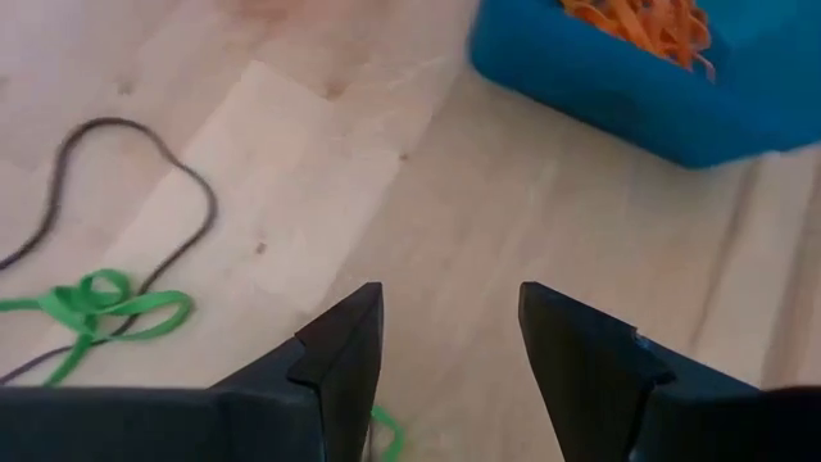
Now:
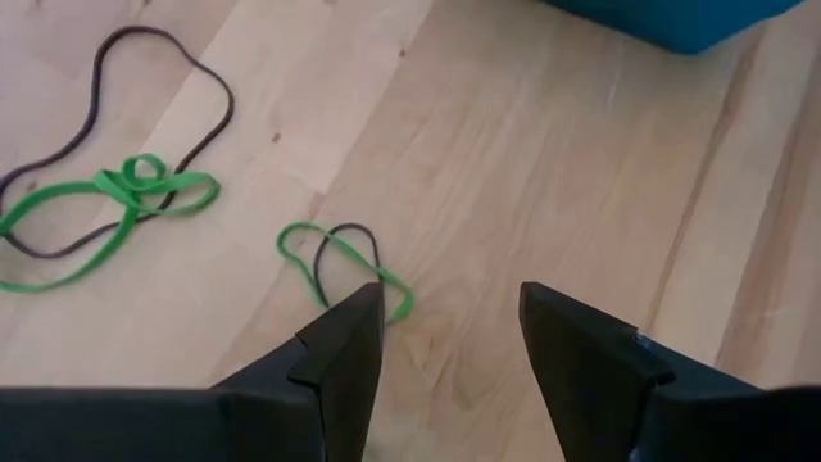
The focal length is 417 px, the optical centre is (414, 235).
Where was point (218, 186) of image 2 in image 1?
[190, 306]
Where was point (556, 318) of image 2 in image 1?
on the gripper
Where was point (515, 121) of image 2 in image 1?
[521, 234]
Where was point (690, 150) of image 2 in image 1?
[699, 268]
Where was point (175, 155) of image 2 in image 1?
[140, 271]
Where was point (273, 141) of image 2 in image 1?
[258, 252]
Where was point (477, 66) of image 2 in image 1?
[483, 173]
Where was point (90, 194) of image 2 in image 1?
[38, 312]
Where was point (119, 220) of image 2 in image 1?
[71, 344]
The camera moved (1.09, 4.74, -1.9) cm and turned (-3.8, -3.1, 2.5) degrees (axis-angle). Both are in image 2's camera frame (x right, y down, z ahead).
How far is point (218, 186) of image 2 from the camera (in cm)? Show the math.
In image 1: (190, 306)
Lens distortion: small
Without the rotation = (190, 306) rotated by (3.8, 3.1, -2.5) degrees = (223, 285)
Disparity in y = 285 - 186 = 99 px
Pixels from centre = 285 - 235 = 50 px
Depth = (focal length × move down - pixels from centre × move ahead) / disparity = (417 × 4.74 - 50 × (-1.9)) / 99 = (1976.58 - (-95)) / 99 = 2071.58 / 99 = 20.9 cm
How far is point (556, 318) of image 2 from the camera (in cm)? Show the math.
In image 1: it moves with the camera, so can't triangulate
Depth ≈ 8.5 cm
